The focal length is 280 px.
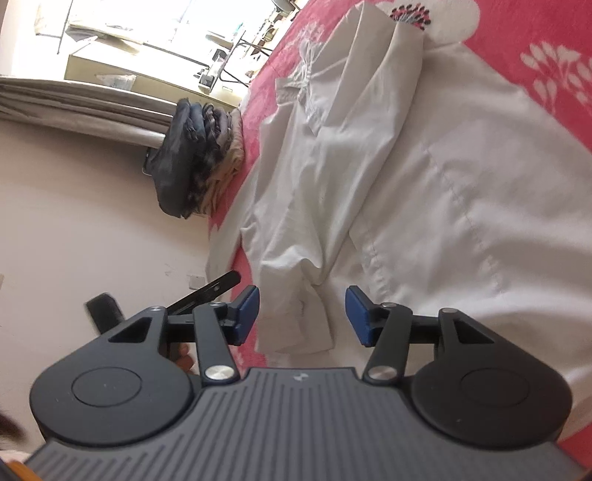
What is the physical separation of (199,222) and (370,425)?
1.870 metres

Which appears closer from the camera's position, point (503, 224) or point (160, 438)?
point (160, 438)

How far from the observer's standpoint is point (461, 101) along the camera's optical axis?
7.68 inches

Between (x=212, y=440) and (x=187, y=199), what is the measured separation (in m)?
0.680

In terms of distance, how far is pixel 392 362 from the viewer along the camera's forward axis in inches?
2.52

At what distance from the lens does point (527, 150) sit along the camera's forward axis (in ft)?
0.467

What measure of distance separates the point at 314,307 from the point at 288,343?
6.2 centimetres

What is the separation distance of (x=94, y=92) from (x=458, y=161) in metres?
1.834

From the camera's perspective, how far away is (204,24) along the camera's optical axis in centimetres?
229.3

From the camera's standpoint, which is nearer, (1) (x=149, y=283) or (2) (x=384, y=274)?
(2) (x=384, y=274)

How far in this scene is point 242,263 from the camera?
1.712ft

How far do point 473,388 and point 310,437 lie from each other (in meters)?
0.040

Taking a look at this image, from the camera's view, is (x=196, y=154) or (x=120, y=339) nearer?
(x=120, y=339)

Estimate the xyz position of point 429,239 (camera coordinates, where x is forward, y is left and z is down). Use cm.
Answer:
(21.7, -10.8, 0.1)

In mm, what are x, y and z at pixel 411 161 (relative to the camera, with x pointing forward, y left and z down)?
(245, -106, -75)

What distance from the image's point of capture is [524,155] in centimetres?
14.4

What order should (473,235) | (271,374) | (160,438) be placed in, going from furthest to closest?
(473,235) > (271,374) > (160,438)

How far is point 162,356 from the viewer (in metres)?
0.068

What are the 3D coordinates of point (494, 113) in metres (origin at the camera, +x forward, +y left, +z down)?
(0.167, -0.156, -0.101)

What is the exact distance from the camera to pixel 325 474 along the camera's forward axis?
3.3cm

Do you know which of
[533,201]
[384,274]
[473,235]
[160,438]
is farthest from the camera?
[384,274]

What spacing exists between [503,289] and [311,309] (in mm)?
219

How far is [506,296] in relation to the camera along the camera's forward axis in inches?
5.85
